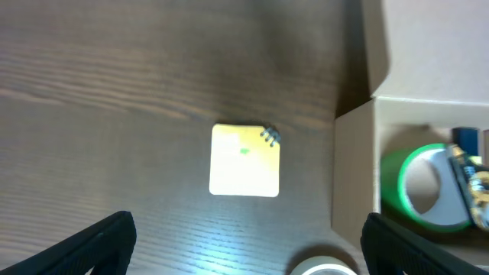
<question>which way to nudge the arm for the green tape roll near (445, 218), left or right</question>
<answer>The answer is right.</answer>
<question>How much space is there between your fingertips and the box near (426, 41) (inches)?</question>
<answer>About 9.3 inches straight-line.</answer>
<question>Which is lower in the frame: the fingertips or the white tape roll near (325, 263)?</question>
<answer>The white tape roll near (325, 263) is lower in the frame.</answer>
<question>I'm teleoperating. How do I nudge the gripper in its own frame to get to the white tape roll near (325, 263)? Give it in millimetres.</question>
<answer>The gripper should go 87 millimetres to the right, 171 millimetres down and 112 millimetres forward.</answer>
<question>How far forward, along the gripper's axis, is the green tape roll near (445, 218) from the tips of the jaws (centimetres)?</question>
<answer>Around 12.5 centimetres to go.</answer>
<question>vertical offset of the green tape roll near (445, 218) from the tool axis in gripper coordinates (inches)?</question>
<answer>The gripper should go 4.7 inches down.</answer>
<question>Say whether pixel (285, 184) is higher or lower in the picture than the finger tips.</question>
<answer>Pixel (285, 184) is higher in the picture.</answer>
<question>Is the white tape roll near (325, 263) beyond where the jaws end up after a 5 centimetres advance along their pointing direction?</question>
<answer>Yes.</answer>
